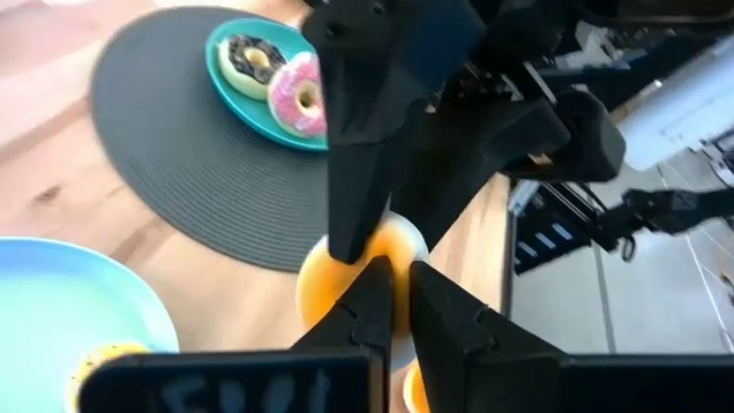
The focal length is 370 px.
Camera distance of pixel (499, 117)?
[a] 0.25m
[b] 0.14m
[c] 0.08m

[b] 0.14m

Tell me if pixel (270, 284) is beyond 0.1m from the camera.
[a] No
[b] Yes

[b] Yes

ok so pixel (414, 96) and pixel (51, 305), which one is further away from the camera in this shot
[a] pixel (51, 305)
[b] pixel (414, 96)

[a] pixel (51, 305)

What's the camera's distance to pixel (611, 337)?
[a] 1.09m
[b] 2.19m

[b] 2.19m

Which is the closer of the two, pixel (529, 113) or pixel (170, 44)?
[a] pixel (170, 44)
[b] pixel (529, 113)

[b] pixel (529, 113)

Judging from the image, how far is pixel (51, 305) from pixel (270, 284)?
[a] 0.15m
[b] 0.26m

[a] 0.15m

